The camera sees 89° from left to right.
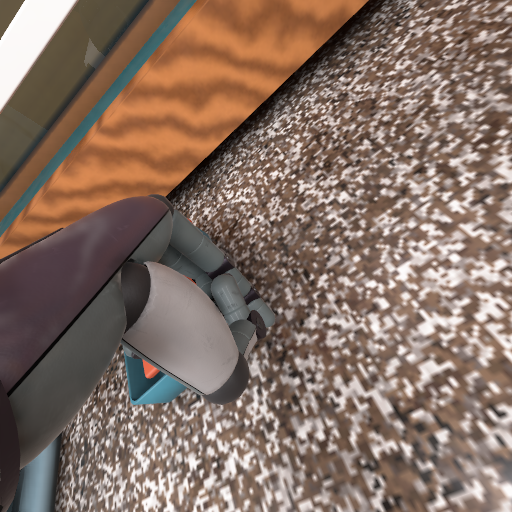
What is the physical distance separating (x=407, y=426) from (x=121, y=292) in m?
0.166

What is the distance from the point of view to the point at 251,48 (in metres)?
0.256

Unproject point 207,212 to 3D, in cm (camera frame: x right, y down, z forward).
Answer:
(-6.1, -5.5, 32.7)

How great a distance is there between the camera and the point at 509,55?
19.2 cm

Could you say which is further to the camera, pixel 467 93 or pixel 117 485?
pixel 117 485

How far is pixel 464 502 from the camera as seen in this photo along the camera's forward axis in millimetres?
123

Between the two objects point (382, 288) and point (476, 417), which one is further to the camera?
point (382, 288)

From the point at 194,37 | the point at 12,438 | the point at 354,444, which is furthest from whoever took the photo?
the point at 194,37

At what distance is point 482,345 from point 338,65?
0.309 m

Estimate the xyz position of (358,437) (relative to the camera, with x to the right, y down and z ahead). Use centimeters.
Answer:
(6.2, 10.9, 15.5)

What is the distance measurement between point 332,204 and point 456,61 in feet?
0.502

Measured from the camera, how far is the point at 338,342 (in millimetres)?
182

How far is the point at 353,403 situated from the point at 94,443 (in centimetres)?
28.7

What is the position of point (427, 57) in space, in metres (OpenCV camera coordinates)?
(0.154, -0.178, 0.232)

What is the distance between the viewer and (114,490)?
241 mm

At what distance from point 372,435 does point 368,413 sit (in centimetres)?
1.1

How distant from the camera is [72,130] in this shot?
328mm

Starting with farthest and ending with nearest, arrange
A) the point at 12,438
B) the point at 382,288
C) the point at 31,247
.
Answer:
the point at 382,288, the point at 31,247, the point at 12,438

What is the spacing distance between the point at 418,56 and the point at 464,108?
0.084 metres

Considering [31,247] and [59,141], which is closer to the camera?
[31,247]

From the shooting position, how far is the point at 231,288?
0.466 feet

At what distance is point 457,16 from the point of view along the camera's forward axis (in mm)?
231

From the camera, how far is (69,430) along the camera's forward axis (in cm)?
31.3
